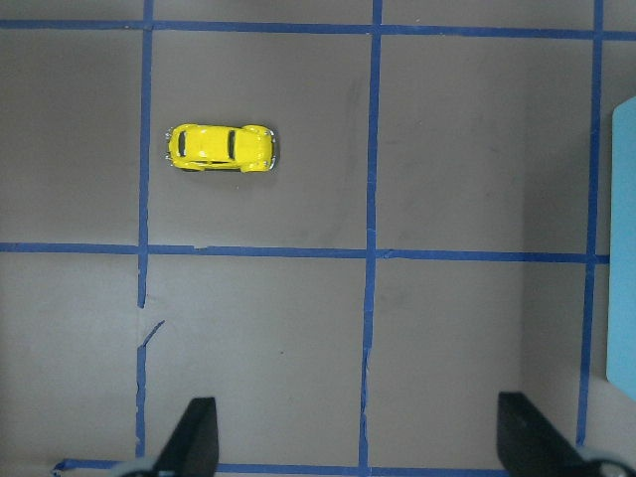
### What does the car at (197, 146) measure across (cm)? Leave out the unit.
4.3

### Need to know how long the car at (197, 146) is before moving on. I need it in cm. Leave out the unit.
11.1

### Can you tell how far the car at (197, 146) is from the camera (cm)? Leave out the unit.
46.6

